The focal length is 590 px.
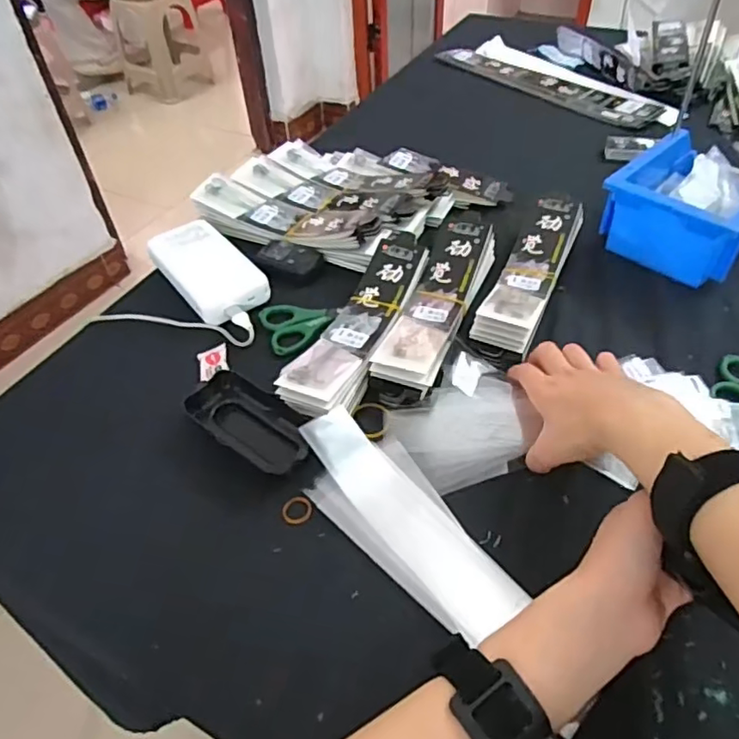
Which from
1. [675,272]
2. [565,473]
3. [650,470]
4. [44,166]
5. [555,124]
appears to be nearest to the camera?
[650,470]

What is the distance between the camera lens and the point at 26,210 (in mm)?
1481

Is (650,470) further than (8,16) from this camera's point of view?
No

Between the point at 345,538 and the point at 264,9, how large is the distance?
206.0 cm

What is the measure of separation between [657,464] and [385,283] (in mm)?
305

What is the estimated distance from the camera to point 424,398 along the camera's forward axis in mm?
474

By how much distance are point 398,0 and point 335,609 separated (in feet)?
8.410

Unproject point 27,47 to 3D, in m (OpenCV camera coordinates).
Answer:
(-0.783, -0.735, 1.338)

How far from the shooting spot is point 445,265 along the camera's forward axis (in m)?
0.553

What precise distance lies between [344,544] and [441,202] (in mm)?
406

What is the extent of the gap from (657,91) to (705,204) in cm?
34.9

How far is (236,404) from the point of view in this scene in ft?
1.569

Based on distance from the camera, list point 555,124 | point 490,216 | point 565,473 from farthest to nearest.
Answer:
point 555,124
point 490,216
point 565,473

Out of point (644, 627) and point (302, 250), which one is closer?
point (644, 627)

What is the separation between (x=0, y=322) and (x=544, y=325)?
1.516 meters

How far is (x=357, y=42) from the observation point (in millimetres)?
2168

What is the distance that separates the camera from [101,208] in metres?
1.707

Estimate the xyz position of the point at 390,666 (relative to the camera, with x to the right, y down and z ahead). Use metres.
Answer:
(0.012, 0.174, 0.343)

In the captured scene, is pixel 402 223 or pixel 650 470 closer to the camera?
pixel 650 470

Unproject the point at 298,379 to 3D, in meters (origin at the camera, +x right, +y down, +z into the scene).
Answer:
(-0.054, 0.008, 0.445)

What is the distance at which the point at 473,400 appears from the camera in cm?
46.9

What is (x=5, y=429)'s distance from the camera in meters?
0.507

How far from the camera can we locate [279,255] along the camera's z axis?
0.589 meters
